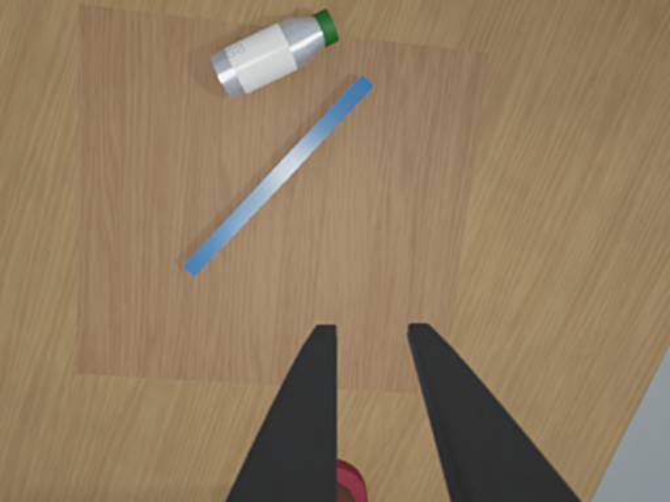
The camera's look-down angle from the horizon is 79°.
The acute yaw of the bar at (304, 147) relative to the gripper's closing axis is 45°.
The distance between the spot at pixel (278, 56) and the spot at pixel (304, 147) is 3 inches.
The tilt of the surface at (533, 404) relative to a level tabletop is 0°.
